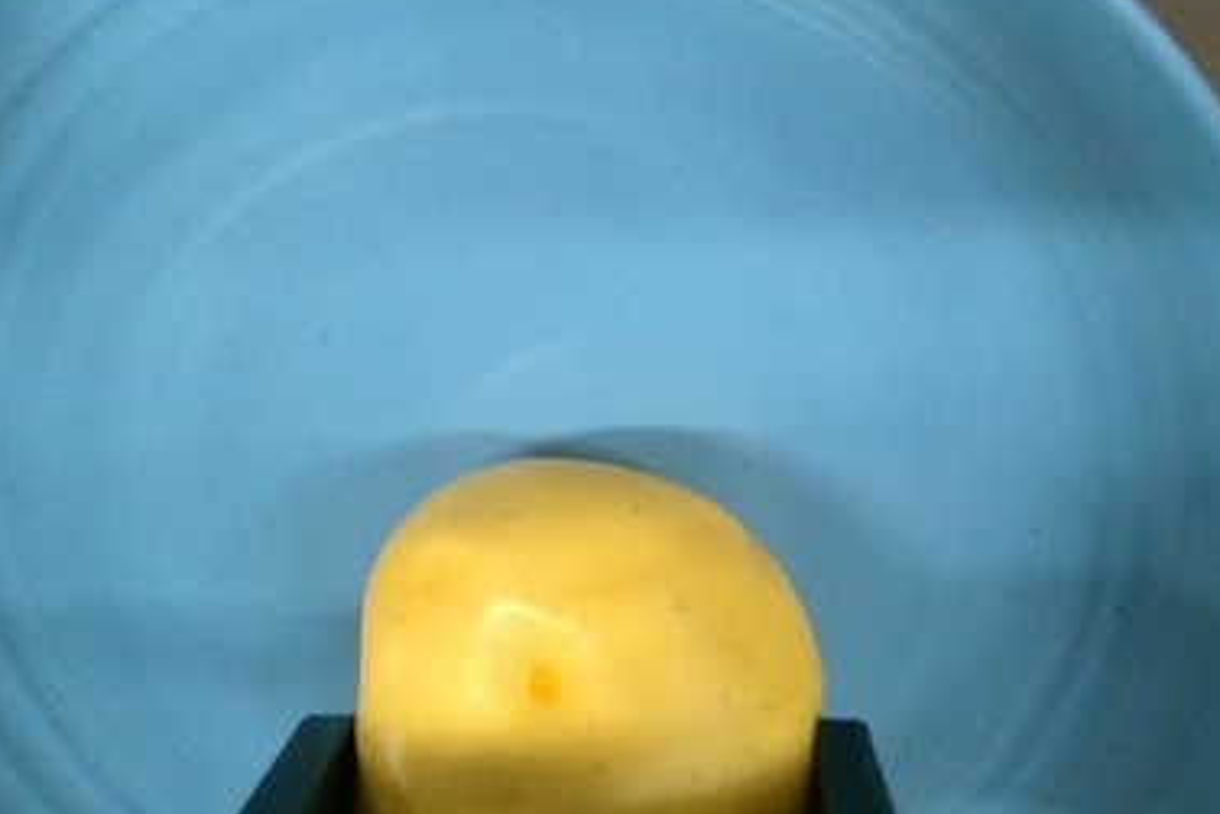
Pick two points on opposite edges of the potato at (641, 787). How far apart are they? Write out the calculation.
Real size ≈ 5.1 cm
Opposite edges: (357, 771), (810, 798)
Apparent size = √((810 - 357)² + (798 - 771)²) = 454 px
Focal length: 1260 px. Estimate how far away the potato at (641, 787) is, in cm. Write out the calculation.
Depth = focal length · real size / apparent size = 1260 · 5.1 / 454 = 14.2 cm
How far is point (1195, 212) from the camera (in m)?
0.138
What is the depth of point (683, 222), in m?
0.148
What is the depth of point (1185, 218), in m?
0.139
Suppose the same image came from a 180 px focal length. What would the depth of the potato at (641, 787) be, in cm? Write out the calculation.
Depth = focal length · real size / apparent size = 180 · 5.1 / 454 = 2.0 cm
